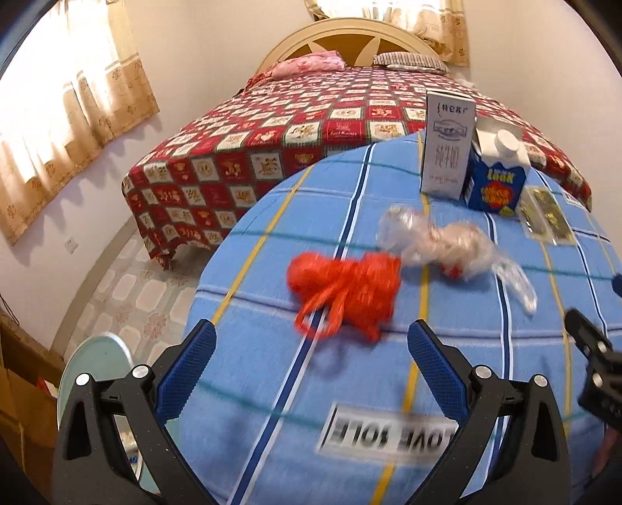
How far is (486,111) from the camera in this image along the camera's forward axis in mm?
528

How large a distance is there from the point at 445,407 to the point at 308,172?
309 millimetres

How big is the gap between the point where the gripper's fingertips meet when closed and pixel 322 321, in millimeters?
49

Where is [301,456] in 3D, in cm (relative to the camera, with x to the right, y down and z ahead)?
(-0.6, 12.4, 10.9)

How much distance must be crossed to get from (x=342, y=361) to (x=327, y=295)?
0.165ft

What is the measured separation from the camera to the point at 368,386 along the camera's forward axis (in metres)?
0.140

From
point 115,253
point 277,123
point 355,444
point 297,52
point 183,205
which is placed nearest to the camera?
point 355,444

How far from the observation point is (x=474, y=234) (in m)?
0.164

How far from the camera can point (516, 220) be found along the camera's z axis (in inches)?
8.34

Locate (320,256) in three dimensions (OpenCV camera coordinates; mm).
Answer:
(6, 1, 176)

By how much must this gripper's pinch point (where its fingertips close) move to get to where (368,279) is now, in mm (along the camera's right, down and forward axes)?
(36, -20, 16)

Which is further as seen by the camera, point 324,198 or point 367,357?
point 324,198

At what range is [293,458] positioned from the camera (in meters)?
0.108

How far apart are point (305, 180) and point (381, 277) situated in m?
0.201

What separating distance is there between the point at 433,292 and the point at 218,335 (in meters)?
0.178

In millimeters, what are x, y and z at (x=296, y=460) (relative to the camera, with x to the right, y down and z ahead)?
(-9, 126, 107)

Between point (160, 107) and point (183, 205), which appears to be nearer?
point (183, 205)

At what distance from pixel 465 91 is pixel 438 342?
137.3 cm

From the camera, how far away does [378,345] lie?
160 mm

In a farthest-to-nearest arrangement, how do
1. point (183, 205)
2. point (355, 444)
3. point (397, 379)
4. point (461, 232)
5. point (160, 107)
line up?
point (160, 107), point (183, 205), point (461, 232), point (397, 379), point (355, 444)

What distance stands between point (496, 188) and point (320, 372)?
27.0cm

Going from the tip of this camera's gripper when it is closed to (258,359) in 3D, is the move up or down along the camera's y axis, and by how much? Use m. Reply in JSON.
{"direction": "down", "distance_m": 0.040}

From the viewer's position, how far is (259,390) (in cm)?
14.2

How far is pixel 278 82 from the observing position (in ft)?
4.627

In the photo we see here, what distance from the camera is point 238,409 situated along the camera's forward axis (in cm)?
13.3

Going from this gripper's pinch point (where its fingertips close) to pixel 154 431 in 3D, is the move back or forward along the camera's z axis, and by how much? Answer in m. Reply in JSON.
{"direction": "back", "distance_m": 0.092}
